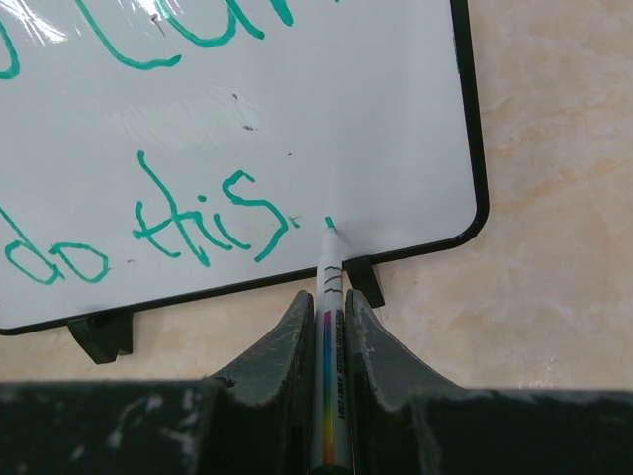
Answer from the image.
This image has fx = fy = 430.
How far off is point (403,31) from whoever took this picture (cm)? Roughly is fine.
~15 centimeters
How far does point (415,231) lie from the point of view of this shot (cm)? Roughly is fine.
~20 centimeters
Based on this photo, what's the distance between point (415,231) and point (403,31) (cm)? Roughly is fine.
~9 centimeters
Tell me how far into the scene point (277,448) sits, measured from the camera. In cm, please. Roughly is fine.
~5 centimeters
